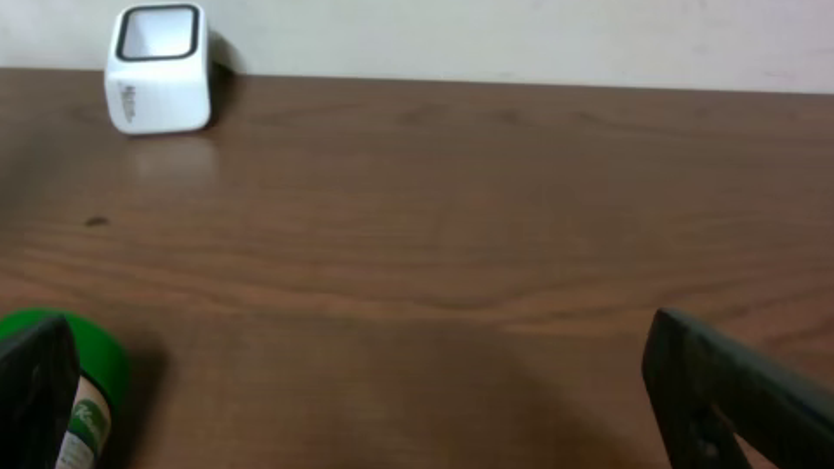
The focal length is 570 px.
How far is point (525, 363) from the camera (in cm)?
29.2
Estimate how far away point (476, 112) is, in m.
0.54
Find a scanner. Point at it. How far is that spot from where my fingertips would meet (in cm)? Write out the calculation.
Where the fingertips would meet: at (351, 366), depth ≈ 9.5 cm
Scanner: at (164, 68), depth ≈ 48.2 cm
Ahead = object depth − fingertip depth = 48.2 − 9.5 = 38.7 cm
Right of the fingertips ≈ -16.1 cm
Down from the fingertips ≈ -11.2 cm
Straight-line distance = √(ahead² + right² + down²) = √(38.7² + (-16.1)² + (-11.2)²) = 43.4 cm
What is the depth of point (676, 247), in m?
0.37
